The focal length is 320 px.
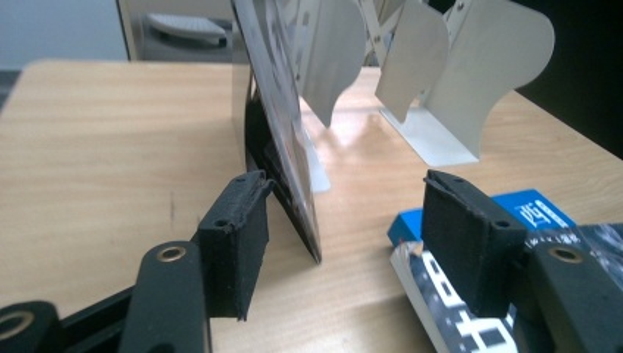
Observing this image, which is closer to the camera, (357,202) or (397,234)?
(397,234)

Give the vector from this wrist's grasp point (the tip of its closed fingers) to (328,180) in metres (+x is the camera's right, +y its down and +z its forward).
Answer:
(0.007, -0.004, 0.221)

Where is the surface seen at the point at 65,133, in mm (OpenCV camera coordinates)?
(-244, -43, 312)

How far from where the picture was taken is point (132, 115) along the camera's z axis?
0.353 meters

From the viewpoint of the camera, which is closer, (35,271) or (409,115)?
(35,271)

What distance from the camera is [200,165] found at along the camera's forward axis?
0.317 meters

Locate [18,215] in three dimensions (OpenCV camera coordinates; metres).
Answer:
(-0.223, 0.029, 0.240)

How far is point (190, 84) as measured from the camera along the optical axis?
0.422 m

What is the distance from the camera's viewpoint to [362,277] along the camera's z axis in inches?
10.18

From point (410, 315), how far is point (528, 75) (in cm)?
29.6

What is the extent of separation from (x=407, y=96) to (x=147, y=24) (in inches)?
77.96

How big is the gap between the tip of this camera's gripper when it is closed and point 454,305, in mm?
125

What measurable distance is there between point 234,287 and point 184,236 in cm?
20.1

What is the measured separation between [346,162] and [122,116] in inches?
9.89

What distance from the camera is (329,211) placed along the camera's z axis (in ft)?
1.000

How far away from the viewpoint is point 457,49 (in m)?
0.431

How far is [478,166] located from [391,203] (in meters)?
0.161

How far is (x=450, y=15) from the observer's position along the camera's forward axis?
409mm

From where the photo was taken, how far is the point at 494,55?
385mm

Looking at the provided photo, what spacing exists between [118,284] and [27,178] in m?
0.137

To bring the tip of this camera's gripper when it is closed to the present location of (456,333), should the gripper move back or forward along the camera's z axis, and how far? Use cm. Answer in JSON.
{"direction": "forward", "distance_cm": 6.3}

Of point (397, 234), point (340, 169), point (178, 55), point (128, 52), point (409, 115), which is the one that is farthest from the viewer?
point (178, 55)

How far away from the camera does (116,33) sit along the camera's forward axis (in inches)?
51.30

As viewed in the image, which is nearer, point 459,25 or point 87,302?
point 87,302

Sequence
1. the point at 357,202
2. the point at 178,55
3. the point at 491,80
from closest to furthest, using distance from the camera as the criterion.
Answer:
the point at 357,202 → the point at 491,80 → the point at 178,55

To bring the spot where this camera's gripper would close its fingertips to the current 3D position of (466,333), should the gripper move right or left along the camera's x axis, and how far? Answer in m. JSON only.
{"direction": "right", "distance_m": 0.077}

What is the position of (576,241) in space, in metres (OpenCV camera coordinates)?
(0.215, 0.053, 0.258)
